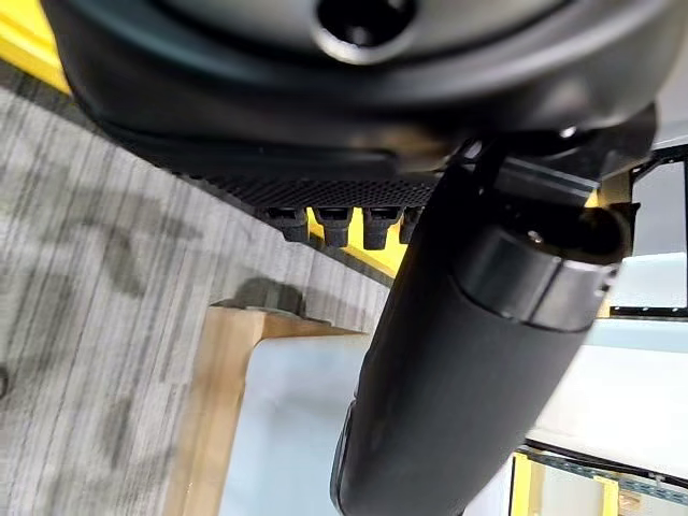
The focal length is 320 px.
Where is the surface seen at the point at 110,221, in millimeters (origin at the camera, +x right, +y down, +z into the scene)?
(-402, -80, 525)

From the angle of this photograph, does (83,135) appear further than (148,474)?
No

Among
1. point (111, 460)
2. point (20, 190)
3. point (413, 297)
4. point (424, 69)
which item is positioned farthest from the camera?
point (111, 460)

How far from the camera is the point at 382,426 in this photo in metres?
0.096

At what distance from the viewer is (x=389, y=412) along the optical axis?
0.093 meters

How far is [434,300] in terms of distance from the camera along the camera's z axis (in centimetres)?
7.6

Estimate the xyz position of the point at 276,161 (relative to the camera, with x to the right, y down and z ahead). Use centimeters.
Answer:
(-1.6, -2.1, 6.3)

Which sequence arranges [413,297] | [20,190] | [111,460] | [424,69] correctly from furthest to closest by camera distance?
[111,460] > [20,190] > [413,297] > [424,69]

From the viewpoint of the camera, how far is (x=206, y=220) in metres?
0.642

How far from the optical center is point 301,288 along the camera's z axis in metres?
0.840

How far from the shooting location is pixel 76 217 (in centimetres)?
49.3

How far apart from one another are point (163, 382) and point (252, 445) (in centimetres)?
23.1

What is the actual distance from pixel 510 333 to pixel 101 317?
0.636 m

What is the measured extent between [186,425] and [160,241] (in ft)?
1.131

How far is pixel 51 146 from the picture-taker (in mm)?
466

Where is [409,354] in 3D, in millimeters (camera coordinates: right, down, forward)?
(13, 22, 85)

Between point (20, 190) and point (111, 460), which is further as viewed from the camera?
point (111, 460)

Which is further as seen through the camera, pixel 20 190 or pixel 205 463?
pixel 205 463

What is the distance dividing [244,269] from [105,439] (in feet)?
1.212

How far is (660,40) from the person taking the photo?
4.2 centimetres

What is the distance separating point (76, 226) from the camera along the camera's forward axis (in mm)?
493

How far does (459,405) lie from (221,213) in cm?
67.9
